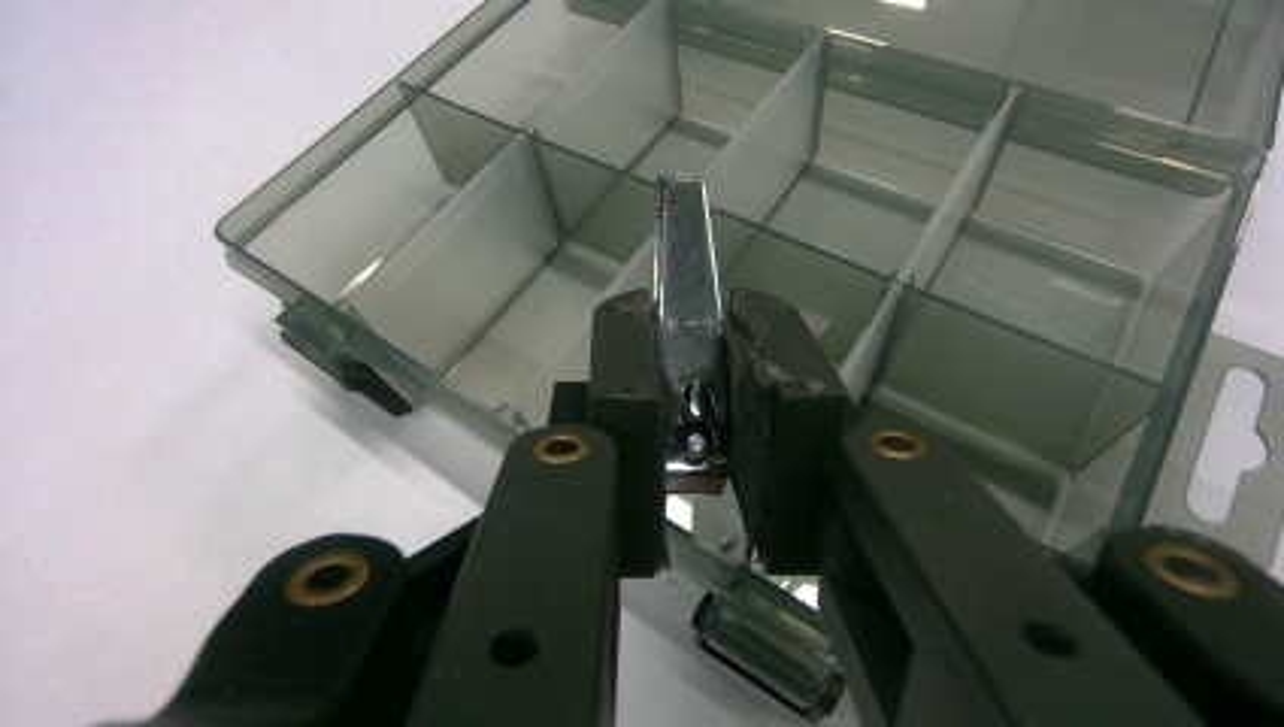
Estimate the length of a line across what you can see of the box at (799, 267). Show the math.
Physical size: about 20.9 cm
Opposite edges: (228, 253), (1223, 278)
Size in pixels = sqrt((1223 - 228)^2 + (278 - 253)^2) = 995 px
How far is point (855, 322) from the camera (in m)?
0.142
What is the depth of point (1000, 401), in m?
0.137
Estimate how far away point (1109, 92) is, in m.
0.198
